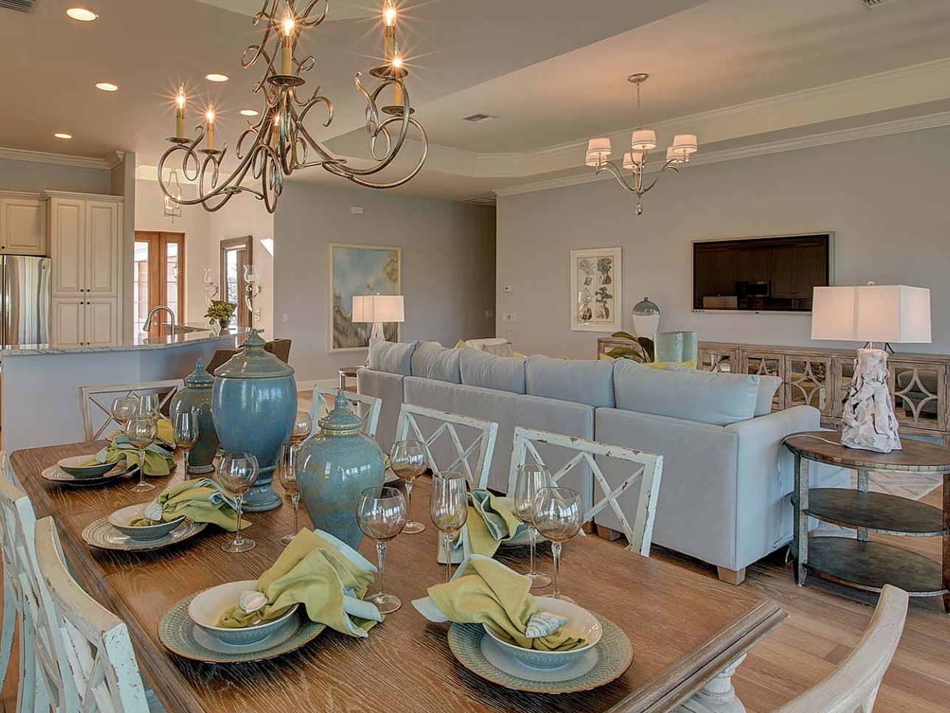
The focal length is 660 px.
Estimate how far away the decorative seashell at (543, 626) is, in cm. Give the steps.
Edge pixels: (525, 628), (567, 620)
Physical size ≈ 7.2 cm
Size in pixels = sqrt((567 - 525)^2 + (628 - 620)^2) = 43 px
Distance from the camera = focal length * physical size / size in pixels = 660 * 7.2 / 43 = 110.5 cm
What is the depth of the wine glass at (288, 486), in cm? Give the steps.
Edge pixels: (288, 442), (286, 545)
Physical size ≈ 26.4 cm
Size in pixels = sqrt((288 - 286)^2 + (545 - 442)^2) = 103 px
Distance from the camera = focal length * physical size / size in pixels = 660 * 26.4 / 103 = 169.2 cm
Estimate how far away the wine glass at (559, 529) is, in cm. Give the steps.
Edge pixels: (557, 486), (557, 599)
Physical size ≈ 22.4 cm
Size in pixels = 599 - 486 = 113 px
Distance from the camera = focal length * physical size / size in pixels = 660 * 22.4 / 113 = 130.8 cm
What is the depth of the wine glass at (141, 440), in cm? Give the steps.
Edge pixels: (141, 412), (138, 492)
Physical size ≈ 23.9 cm
Size in pixels = sqrt((141 - 138)^2 + (492 - 412)^2) = 80 px
Distance from the camera = focal length * physical size / size in pixels = 660 * 23.9 / 80 = 197.2 cm
